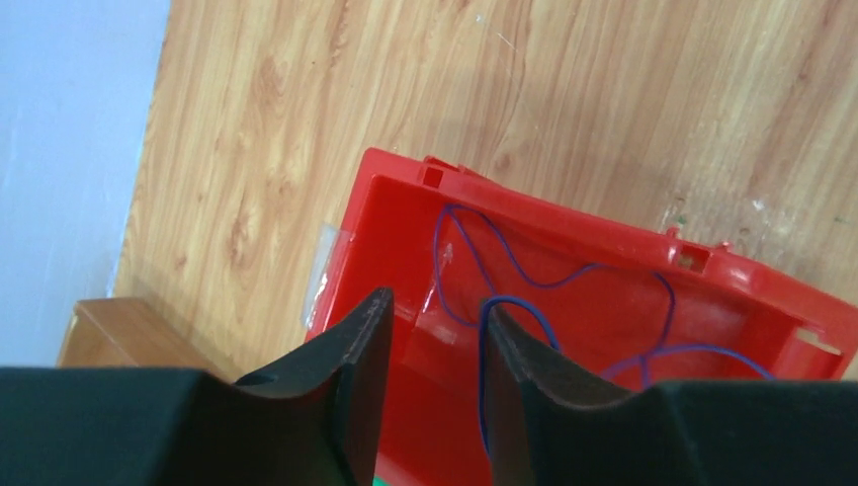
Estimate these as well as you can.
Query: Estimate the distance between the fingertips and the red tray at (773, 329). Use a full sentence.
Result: Right now, the red tray at (773, 329) is 119 millimeters from the gripper tips.
